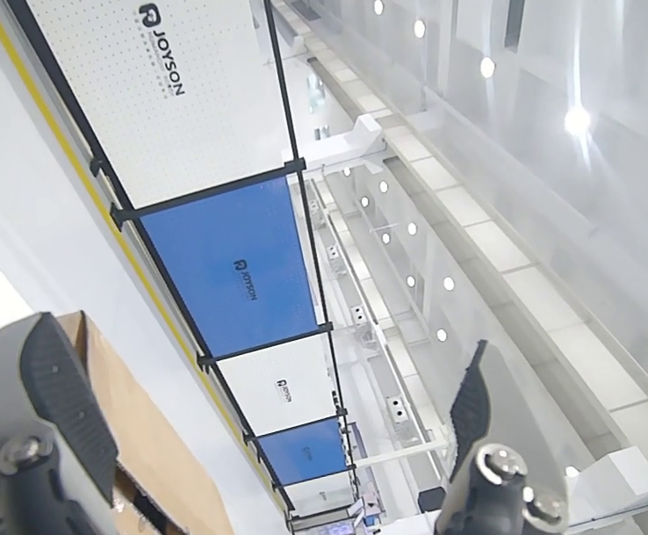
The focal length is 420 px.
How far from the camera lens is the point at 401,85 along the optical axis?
7.90 metres

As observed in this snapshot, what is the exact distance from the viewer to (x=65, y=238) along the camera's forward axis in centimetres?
175.3

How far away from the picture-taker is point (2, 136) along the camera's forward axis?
1.49 m

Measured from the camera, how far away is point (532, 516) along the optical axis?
0.256ft

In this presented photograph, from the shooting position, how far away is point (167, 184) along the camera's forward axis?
94.39 inches

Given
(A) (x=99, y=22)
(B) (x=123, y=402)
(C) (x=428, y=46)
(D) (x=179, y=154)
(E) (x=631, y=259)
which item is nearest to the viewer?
(B) (x=123, y=402)

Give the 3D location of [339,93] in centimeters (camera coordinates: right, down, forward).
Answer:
(25.3, -312.2, 807.6)

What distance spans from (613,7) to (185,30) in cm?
456.8

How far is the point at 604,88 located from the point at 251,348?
461.3cm

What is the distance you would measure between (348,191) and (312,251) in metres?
5.48

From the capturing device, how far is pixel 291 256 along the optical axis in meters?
2.90

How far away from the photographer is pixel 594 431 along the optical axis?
575.6 centimetres

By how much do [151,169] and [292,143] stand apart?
80.7 centimetres

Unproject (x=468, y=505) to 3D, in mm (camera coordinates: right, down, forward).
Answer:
(27, 44, 76)

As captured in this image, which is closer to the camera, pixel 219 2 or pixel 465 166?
pixel 219 2

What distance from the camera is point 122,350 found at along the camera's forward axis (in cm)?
200.3

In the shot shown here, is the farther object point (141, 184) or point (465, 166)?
point (465, 166)

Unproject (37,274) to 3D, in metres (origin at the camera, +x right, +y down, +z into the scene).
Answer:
(-1.089, 0.015, 1.470)

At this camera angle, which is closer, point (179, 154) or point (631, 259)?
point (179, 154)

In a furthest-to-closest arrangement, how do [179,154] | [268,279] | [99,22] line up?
1. [268,279]
2. [179,154]
3. [99,22]

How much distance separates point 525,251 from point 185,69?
5806 millimetres

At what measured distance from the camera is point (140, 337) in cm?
226.8

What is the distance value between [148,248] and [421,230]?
6152 mm
